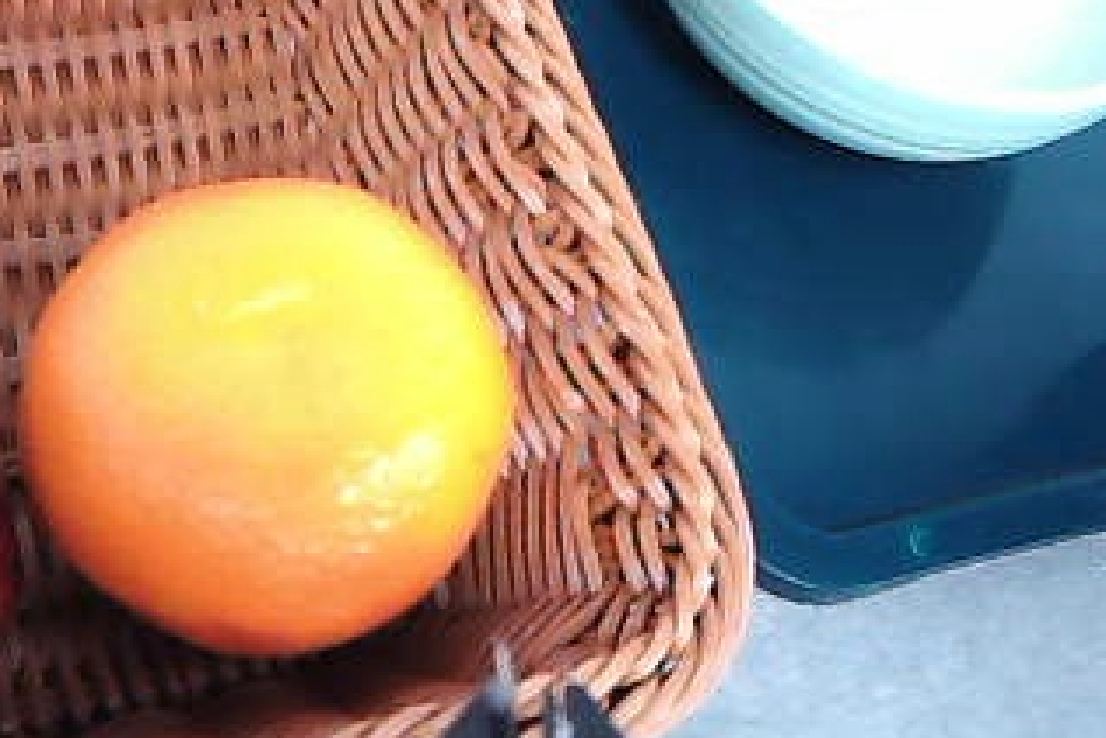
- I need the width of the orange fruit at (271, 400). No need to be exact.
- 7cm
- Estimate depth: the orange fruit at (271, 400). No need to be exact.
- 23cm
